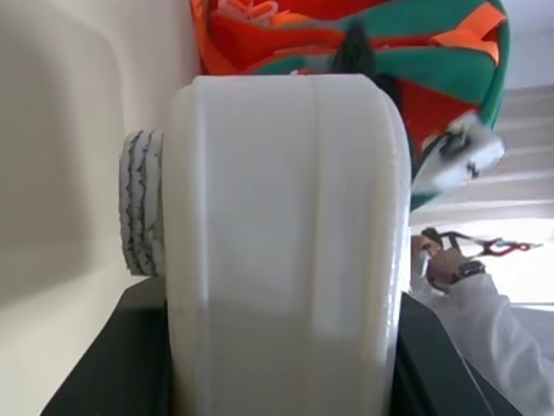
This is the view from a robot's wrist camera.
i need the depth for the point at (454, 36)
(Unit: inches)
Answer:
16.2 inches.
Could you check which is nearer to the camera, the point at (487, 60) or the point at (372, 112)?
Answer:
The point at (372, 112).
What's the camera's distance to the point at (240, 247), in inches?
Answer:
2.4 inches.
